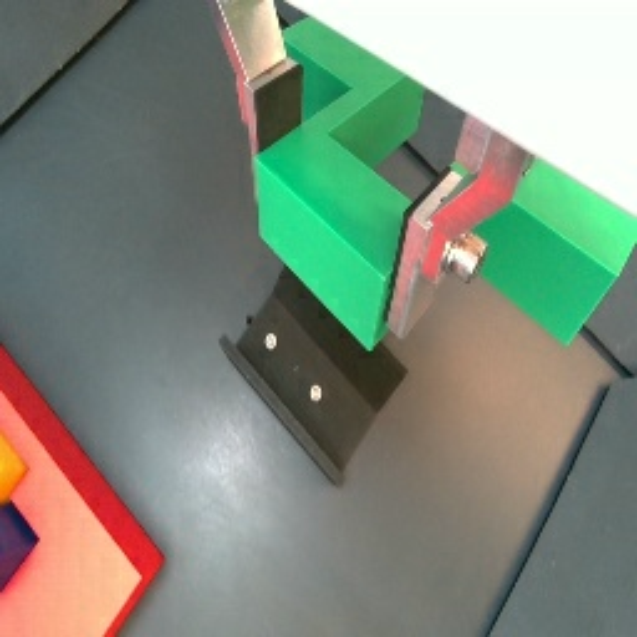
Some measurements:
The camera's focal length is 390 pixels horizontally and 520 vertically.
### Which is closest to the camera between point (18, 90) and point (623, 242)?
Point (623, 242) is nearer the lens.

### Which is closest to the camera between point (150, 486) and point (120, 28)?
Point (150, 486) is nearer the lens.

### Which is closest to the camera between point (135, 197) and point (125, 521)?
Point (125, 521) is nearer the lens.

